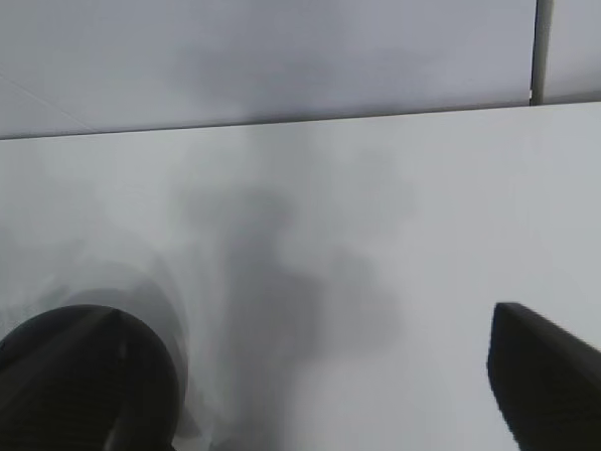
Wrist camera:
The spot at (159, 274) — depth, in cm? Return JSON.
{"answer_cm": 49.6}
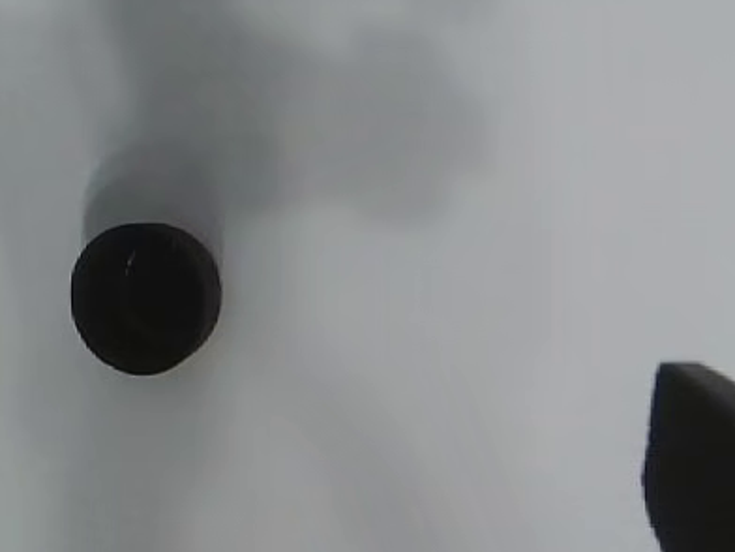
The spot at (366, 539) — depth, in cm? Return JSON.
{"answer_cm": 32.9}
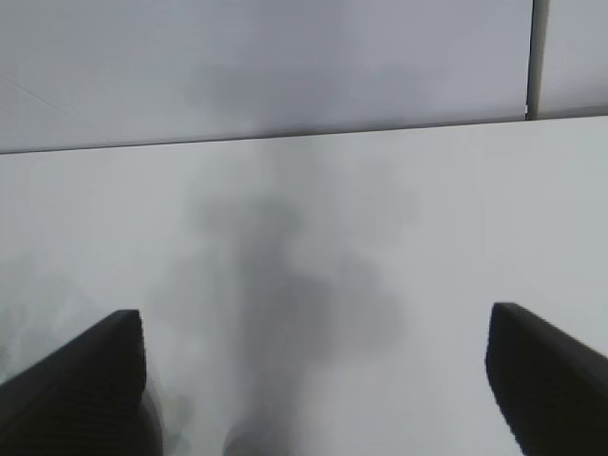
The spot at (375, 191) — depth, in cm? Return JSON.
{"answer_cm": 45.7}
